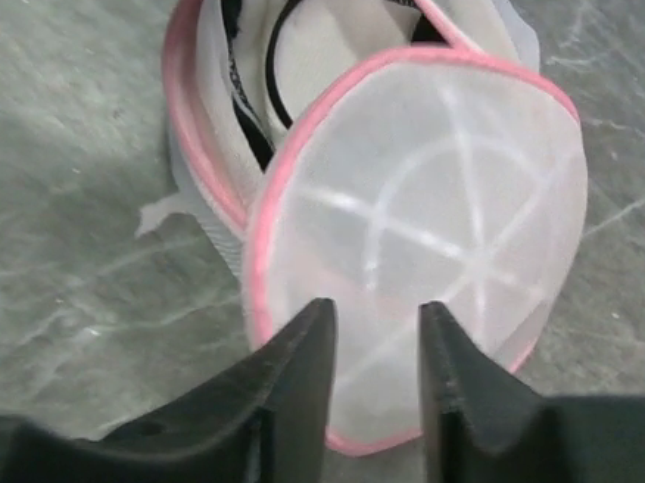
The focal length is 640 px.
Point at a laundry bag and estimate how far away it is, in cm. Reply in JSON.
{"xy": [374, 133], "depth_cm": 20.2}
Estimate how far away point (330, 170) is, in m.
0.191
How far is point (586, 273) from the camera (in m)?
0.365
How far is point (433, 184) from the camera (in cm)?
21.1
